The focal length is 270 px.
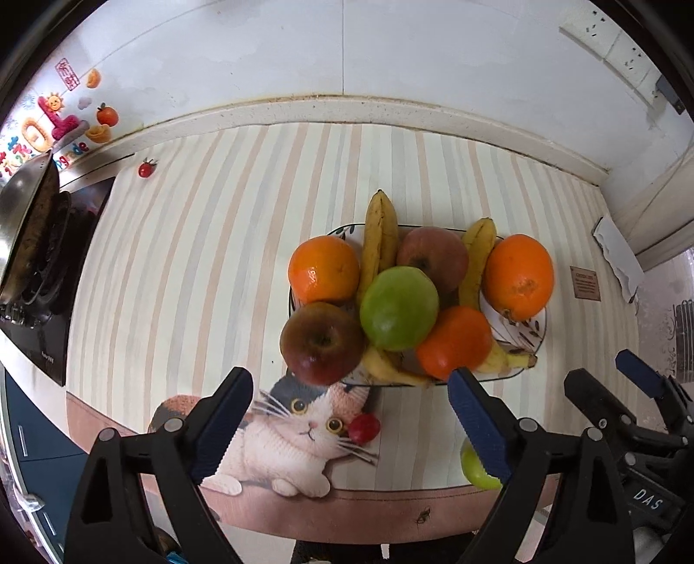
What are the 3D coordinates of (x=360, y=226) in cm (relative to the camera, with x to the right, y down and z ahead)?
(1.2, -7.0, 26.5)

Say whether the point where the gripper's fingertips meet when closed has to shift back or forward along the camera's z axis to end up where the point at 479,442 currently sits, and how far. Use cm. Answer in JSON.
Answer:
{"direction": "back", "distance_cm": 5.2}

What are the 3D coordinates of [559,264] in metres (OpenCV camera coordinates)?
(0.299, -0.043, 0.290)

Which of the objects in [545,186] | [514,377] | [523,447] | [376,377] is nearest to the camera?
[523,447]

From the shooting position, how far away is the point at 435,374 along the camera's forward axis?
0.631 feet

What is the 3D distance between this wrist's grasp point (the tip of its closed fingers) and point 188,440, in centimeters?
8.5

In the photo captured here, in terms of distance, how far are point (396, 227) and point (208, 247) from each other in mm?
221

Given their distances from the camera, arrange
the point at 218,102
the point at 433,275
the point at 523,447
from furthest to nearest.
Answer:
the point at 218,102, the point at 433,275, the point at 523,447

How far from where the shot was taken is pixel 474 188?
31.8 cm

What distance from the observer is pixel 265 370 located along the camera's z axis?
0.832 feet

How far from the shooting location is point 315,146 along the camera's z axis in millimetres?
333

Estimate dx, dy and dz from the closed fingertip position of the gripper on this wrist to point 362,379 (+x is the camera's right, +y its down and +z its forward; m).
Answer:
(0.012, 0.040, 0.097)

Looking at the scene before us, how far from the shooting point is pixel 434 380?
208mm

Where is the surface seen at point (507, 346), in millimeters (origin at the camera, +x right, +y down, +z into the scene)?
(171, 56, 248)

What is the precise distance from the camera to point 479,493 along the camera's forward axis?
0.21m

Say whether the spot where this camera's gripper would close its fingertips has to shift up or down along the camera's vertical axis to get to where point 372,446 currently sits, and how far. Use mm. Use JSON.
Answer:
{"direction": "down", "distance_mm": 114}

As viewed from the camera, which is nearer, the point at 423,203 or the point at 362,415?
the point at 362,415

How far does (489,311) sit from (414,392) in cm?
12.0

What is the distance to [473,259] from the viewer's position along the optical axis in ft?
0.79

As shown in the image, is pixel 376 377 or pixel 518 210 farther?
pixel 518 210

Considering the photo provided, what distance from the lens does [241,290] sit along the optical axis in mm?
276

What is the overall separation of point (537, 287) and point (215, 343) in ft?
1.07

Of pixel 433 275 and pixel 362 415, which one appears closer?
pixel 433 275

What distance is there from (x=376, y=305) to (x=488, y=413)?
0.11 m

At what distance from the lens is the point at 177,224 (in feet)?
0.98

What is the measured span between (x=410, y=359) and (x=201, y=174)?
0.38 metres

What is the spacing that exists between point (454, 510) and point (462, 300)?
238 millimetres
